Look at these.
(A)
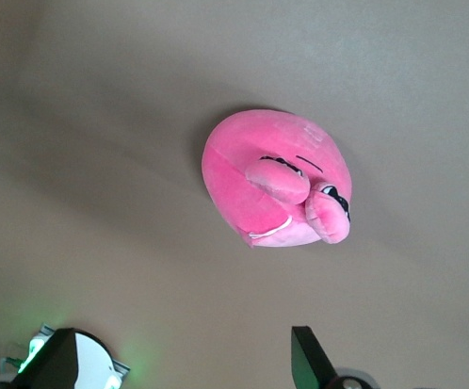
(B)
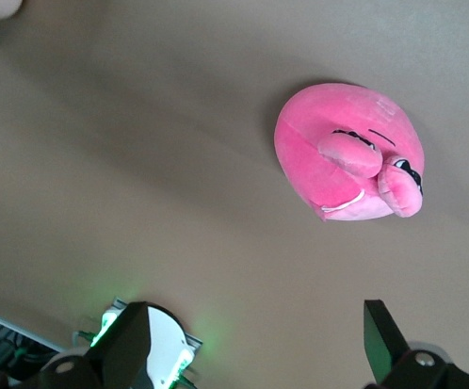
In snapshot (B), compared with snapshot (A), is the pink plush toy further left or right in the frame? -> right
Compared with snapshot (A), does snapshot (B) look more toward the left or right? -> left
